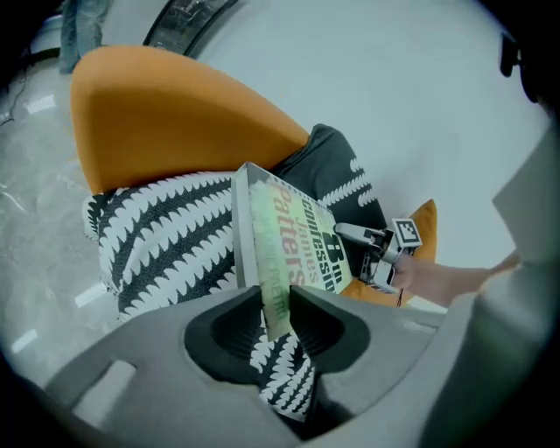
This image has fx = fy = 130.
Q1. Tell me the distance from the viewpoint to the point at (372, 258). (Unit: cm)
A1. 23.3

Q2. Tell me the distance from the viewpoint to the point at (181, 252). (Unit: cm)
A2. 21.4

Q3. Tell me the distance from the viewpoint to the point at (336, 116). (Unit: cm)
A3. 49.0

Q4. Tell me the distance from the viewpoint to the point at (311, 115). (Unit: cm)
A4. 53.1

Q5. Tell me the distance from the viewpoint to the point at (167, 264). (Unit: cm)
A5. 18.9

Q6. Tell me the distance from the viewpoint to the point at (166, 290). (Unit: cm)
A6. 17.7

